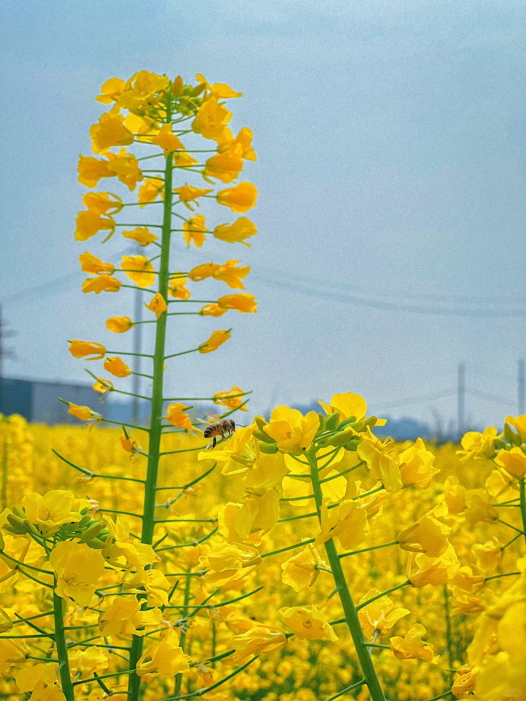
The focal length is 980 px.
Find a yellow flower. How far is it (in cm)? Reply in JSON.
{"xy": [76, 570], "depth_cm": 29.9}
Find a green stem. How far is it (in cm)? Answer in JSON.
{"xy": [448, 629], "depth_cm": 46.6}
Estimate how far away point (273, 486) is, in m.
0.287
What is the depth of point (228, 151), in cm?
40.8
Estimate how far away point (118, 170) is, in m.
0.398
